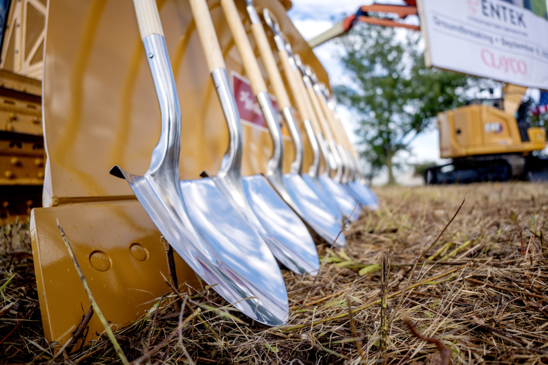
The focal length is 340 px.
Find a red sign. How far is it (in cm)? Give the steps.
Location: (249, 101)
Edges: (231, 73), (266, 127)
Span in pixels = sqrt((266 - 231)^2 + (127 - 73)^2) = 64 px
Physical span ≈ 22.1 cm
Distance from the camera = focal length * physical span / span in pixels = 340 * 22.1 / 64 = 117.4 cm
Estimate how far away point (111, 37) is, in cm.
66.1
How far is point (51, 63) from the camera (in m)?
0.565
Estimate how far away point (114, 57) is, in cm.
66.4
